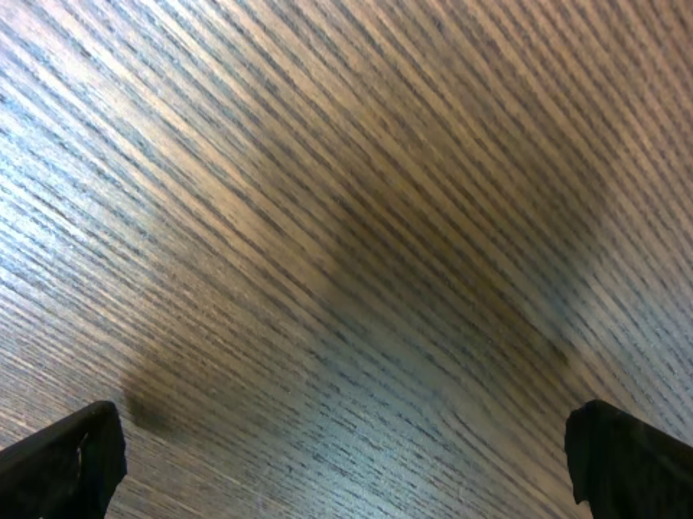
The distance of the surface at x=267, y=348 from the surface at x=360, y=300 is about 0.022 meters.
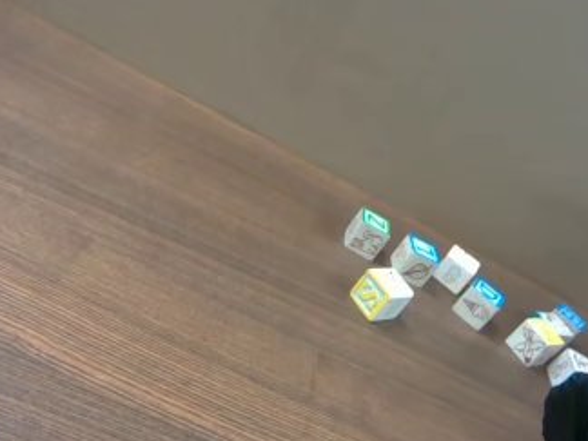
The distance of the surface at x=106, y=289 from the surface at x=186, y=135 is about 0.231 meters.
